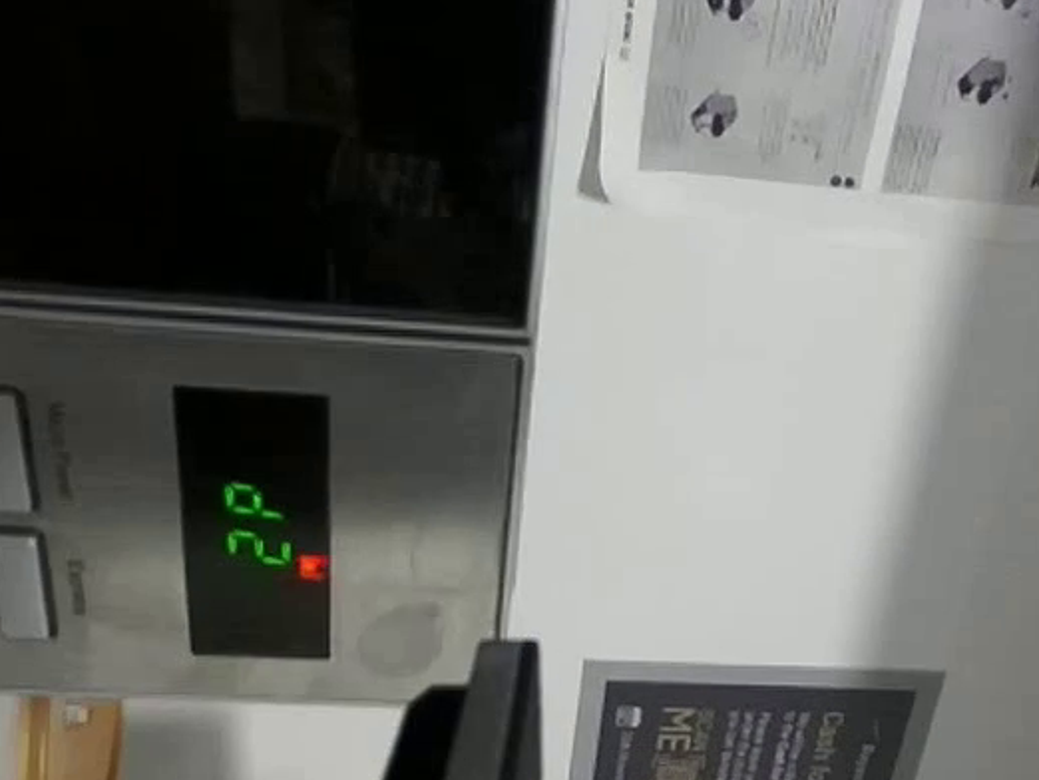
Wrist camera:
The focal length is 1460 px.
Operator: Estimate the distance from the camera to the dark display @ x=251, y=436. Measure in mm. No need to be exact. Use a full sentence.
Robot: From the lens, the dark display @ x=251, y=436 is about 236 mm away.
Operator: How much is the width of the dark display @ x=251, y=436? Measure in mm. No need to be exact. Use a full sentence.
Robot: Edge to edge, the dark display @ x=251, y=436 spans 24 mm.
